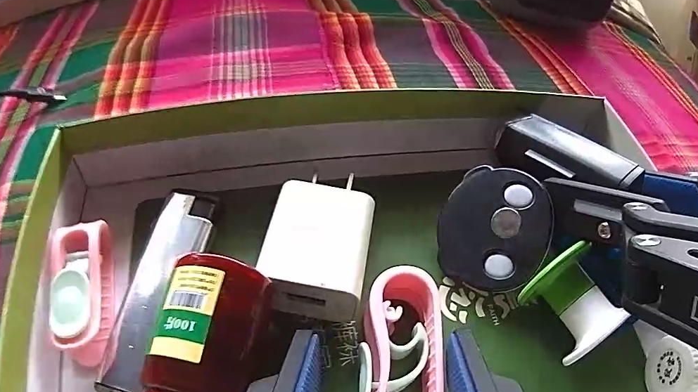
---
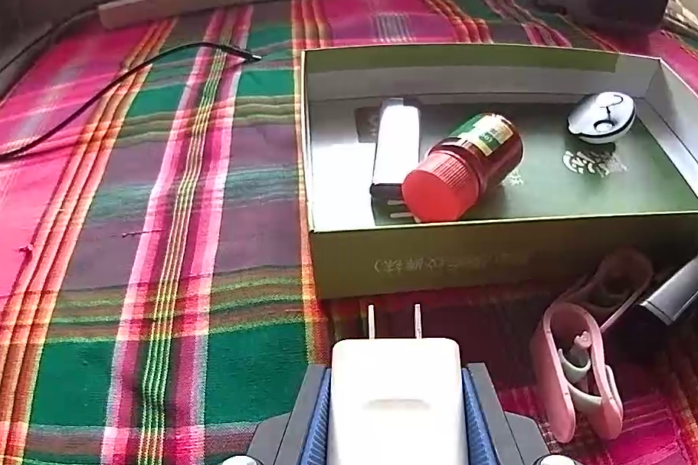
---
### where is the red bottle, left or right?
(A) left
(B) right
B

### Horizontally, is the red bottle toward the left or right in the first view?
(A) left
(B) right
A

